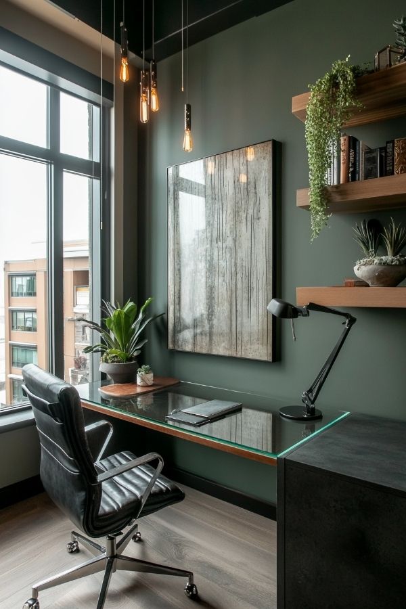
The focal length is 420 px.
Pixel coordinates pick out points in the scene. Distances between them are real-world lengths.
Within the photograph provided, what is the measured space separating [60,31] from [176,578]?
3.22 meters

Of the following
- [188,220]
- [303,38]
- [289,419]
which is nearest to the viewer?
[289,419]

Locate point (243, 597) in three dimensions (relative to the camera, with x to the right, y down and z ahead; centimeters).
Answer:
(17, 127, 184)

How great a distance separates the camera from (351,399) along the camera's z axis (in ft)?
7.18

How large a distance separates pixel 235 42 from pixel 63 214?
5.13ft

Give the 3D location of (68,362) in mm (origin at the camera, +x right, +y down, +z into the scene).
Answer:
(-951, 407, 2988)

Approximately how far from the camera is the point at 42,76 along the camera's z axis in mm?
2723

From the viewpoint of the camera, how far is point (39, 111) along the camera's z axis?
2.81m

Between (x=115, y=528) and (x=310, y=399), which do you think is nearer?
(x=115, y=528)

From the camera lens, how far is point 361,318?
216 cm

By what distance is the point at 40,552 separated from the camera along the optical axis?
214 cm

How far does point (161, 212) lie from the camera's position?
10.1ft

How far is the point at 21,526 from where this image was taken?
7.80 feet

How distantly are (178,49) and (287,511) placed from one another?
288cm

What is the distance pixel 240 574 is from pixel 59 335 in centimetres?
183

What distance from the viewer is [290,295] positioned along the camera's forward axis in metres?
2.39

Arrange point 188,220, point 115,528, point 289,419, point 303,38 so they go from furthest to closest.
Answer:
point 188,220
point 303,38
point 289,419
point 115,528

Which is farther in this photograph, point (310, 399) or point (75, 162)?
point (75, 162)

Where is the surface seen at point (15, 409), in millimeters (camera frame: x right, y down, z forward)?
(-1201, 671, 2723)

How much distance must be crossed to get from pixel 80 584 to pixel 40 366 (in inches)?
54.1

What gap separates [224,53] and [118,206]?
48.2 inches

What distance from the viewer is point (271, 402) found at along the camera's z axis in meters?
2.29

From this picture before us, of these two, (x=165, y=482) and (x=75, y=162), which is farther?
(x=75, y=162)
